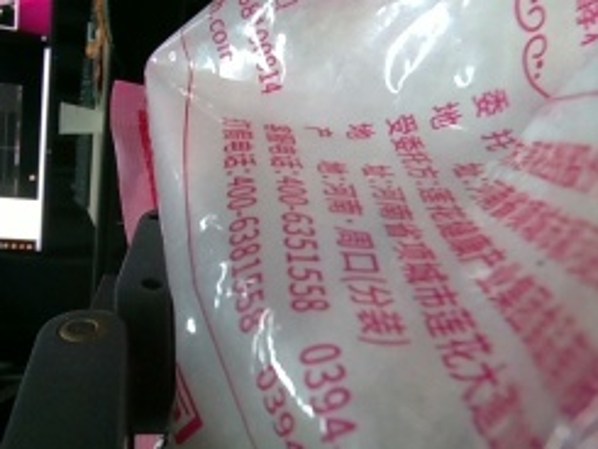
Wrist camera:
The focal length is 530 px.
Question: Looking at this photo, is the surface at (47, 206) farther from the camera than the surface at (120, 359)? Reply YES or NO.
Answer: YES

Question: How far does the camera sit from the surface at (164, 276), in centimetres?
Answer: 9.4 centimetres

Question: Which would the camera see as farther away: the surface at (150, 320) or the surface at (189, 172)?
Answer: the surface at (189, 172)

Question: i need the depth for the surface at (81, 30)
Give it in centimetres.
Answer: 151.8 centimetres

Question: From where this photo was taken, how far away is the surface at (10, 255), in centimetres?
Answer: 150.1 centimetres

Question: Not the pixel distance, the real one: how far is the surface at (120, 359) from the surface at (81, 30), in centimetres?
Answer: 168.3 centimetres

